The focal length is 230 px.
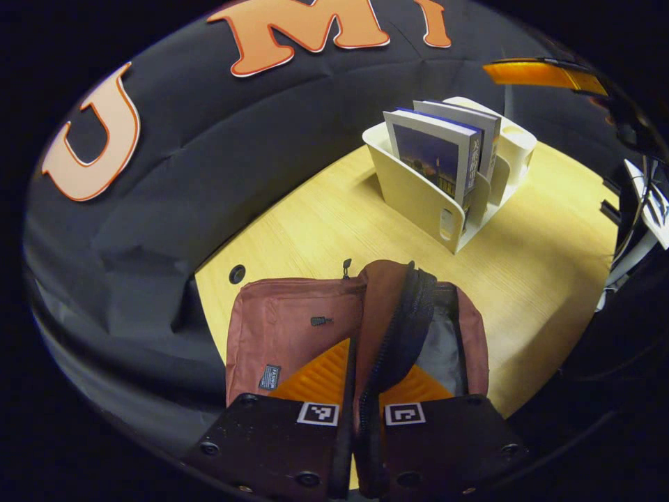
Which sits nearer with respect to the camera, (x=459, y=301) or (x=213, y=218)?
(x=459, y=301)

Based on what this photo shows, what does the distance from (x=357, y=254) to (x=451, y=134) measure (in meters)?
0.297

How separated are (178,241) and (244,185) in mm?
229

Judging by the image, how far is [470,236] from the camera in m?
0.363

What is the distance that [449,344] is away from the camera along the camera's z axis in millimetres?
273

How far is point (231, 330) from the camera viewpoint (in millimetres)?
320

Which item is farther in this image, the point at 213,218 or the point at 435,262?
the point at 213,218

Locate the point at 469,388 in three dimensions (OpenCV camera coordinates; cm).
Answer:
(18.1, 21.7, 20.9)

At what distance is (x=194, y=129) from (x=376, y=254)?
45.6cm

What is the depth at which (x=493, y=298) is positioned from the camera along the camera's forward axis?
0.969 ft

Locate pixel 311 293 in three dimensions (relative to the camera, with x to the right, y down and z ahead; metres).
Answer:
(-0.034, 0.072, 0.324)

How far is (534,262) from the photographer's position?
28.9 centimetres

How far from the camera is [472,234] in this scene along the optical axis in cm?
36.4

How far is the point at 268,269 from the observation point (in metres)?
0.490

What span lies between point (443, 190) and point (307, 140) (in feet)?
1.127

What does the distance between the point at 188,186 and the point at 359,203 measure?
391 mm

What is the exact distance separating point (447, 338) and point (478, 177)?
0.286m

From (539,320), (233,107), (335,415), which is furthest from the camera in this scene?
(233,107)

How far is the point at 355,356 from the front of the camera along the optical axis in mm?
113

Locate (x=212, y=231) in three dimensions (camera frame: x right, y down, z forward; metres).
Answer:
(-0.315, -0.059, 0.509)

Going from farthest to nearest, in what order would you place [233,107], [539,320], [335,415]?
[233,107] → [539,320] → [335,415]

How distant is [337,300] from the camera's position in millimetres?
315

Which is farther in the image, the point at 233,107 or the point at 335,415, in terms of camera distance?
the point at 233,107
